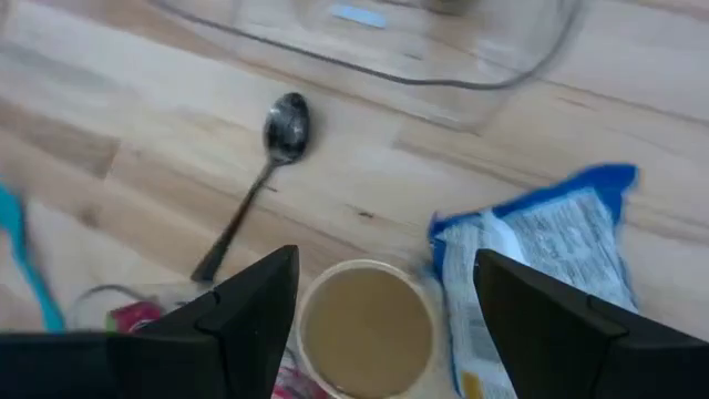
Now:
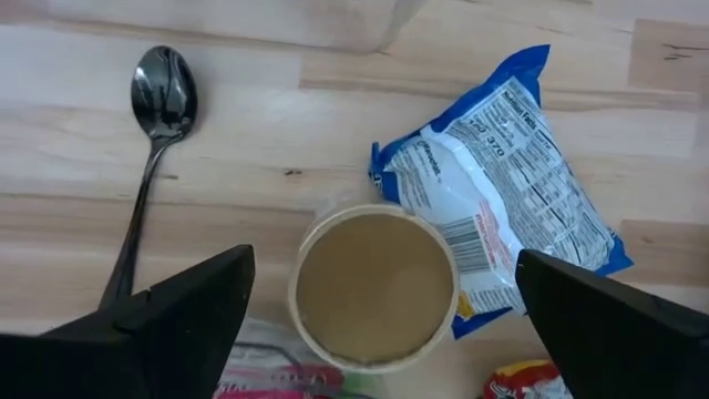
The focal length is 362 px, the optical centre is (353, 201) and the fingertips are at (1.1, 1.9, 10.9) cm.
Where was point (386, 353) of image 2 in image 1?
[360, 390]
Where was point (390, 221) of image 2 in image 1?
[394, 283]
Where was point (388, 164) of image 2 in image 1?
[441, 233]
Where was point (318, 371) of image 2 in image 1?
[310, 385]
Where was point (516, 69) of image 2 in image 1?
[599, 180]
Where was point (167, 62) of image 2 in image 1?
[293, 108]
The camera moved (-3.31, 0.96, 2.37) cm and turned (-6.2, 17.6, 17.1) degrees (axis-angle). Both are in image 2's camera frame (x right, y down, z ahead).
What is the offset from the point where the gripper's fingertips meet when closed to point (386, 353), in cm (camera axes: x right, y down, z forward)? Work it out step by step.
Same point in image 1: (360, 390)
Lens distortion: small
With the camera's turn undone = (360, 390) rotated by (6.2, -17.6, -17.1) degrees = (299, 352)
Disparity in x = 299 - 386 = -87 px
Pixels from centre = 299 - 353 = -54 px
Depth = (focal length * move right - pixels from centre * move ahead) / disparity = (362 * (-3.31) - (-54) * 2.37) / (-87) = (-1198.22 - (-127.98)) / (-87) = -1070.24 / (-87) = 12.3 cm
Right of the camera = (x - centre x) * depth / focal length = (386 - 353) * 12.3 / 362 = 1.1 cm
Down from the camera = (y - centre y) * depth / focal length = (353 - 201) * 12.3 / 362 = 5.2 cm
Offset = (right, down, depth) - fingertips = (1.1, 5.2, 12.3) - (1.1, 1.9, 10.9) = (0.0, 3.3, 1.4) cm
Would the fingertips close on that exact spot? no
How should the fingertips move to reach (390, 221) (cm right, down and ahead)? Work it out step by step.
Same point in image 1: (394, 283)
Lens distortion: small
With the camera's turn undone = (394, 283) rotated by (6.2, -17.6, -17.1) degrees = (300, 244)
Disparity in x = 300 - 390 = -90 px
Pixels from centre = 300 - 353 = -53 px
Depth = (focal length * move right - pixels from centre * move ahead) / disparity = (362 * (-3.31) - (-53) * 2.37) / (-90) = (-1198.22 - (-125.61)) / (-90) = -1072.61 / (-90) = 11.9 cm
Right of the camera = (x - centre x) * depth / focal length = (390 - 353) * 11.9 / 362 = 1.2 cm
Down from the camera = (y - centre y) * depth / focal length = (221 - 201) * 11.9 / 362 = 0.7 cm
Offset = (right, down, depth) - fingertips = (1.2, 0.7, 11.9) - (1.1, 1.9, 10.9) = (0.1, -1.2, 1.0) cm
Would the fingertips close on that exact spot? maybe
